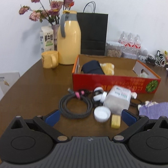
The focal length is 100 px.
camera range to the plain white wall @ x=143, y=19 (mm) ... 563
lens-to-red box @ x=116, y=83 distance (mm) ... 288
range the red box @ x=116, y=83 to the dark brown wooden table @ x=33, y=90 (mm) ... 290
pixel x=164, y=44 → the plain white wall @ x=143, y=19 length (mm) ... 344
